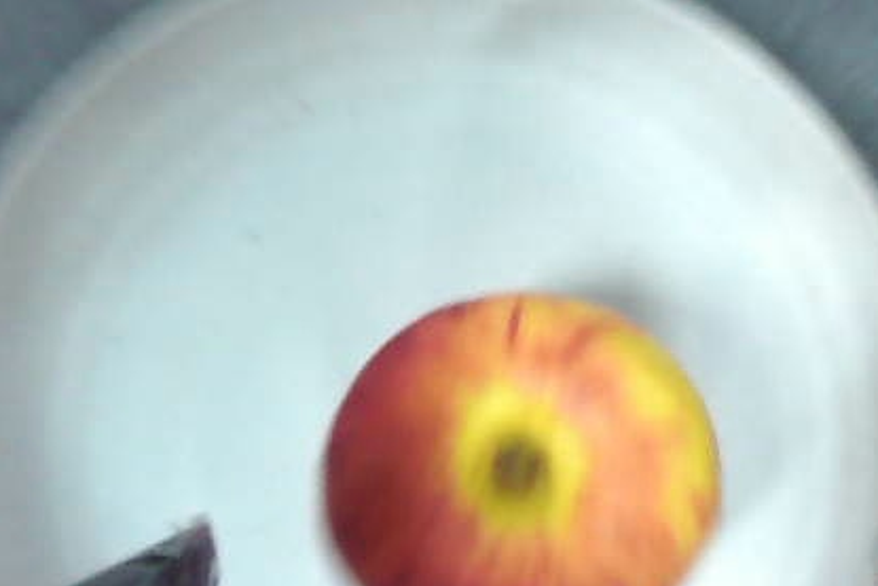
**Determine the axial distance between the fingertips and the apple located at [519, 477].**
The fingertips would draw level with the apple located at [519, 477] after a forward move of 16 millimetres.

